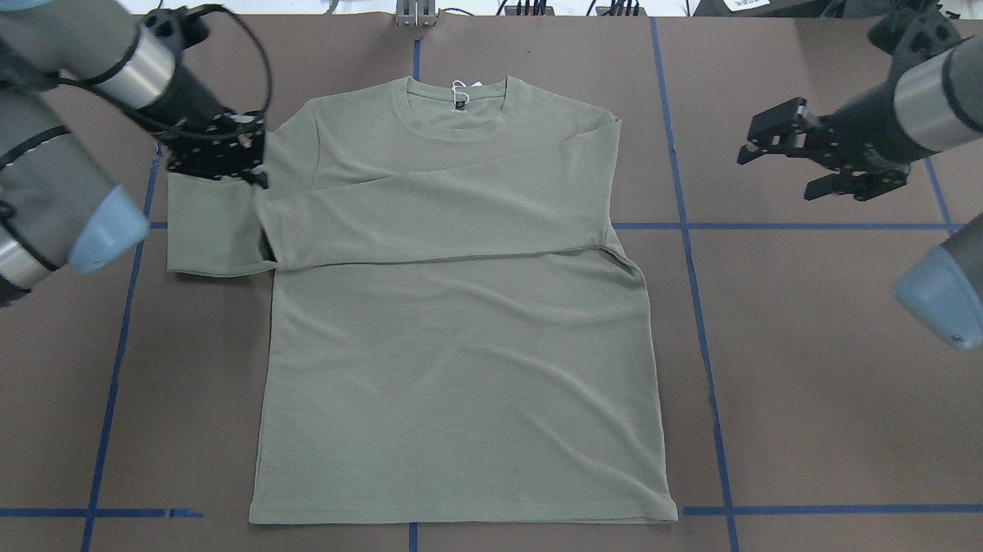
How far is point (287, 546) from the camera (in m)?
0.74
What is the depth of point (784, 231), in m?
0.90
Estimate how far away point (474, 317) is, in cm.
84.8
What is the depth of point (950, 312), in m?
0.46
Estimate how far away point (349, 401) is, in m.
0.80
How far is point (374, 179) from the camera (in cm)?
91.8
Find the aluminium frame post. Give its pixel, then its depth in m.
(416, 6), 0.992 m
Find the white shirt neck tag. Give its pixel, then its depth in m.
(459, 98), 0.975 m
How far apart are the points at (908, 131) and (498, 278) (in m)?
0.48
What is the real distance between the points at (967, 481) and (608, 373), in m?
0.47
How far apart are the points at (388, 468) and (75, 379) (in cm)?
44.0
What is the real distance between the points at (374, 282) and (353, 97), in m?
0.32
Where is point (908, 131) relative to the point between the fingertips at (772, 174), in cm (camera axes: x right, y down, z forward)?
1.5, -0.1, -17.3
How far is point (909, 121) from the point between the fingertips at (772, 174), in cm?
18.3
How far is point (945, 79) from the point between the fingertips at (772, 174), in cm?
21.6
